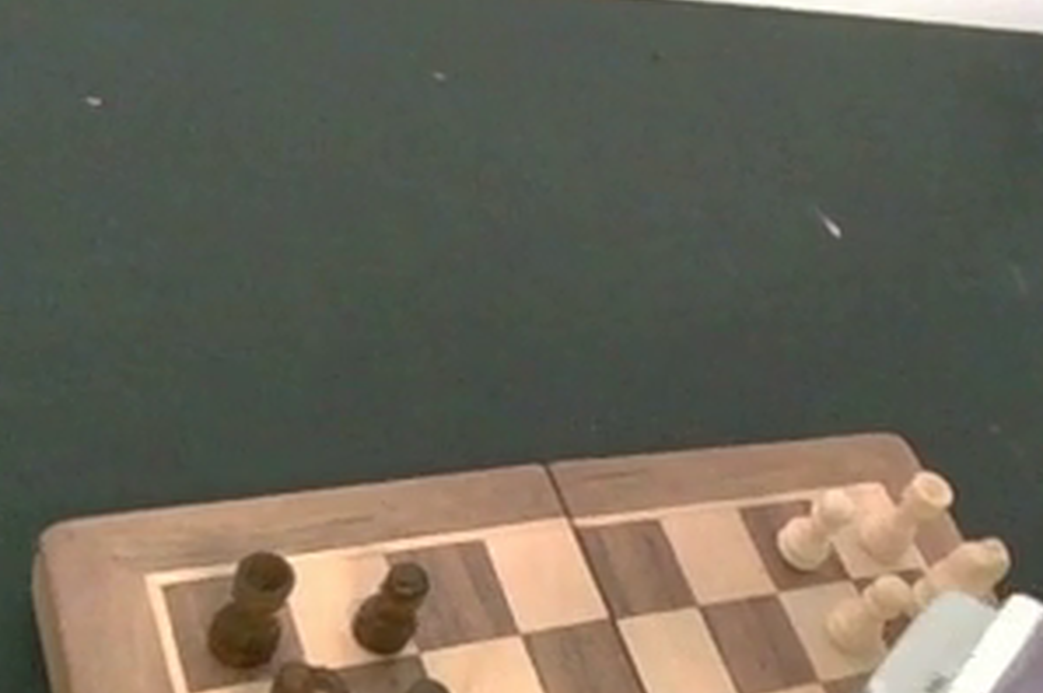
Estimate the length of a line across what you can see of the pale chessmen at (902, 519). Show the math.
Real size ~ 3.3 cm
Endpoints: (867, 555), (941, 481)
Apparent size = sqrt((941 - 867)**2 + (555 - 481)**2) = 105 px
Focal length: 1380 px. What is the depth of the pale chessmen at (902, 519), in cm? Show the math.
Distance = focal length * real size / apparent size = 1380 * 3.3 / 105 = 43.4 cm
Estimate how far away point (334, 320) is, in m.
0.446
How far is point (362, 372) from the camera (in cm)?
43.7
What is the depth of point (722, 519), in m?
0.423
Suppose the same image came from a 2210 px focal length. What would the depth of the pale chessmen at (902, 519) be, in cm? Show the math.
Distance = focal length * real size / apparent size = 2210 * 3.3 / 105 = 69.5 cm
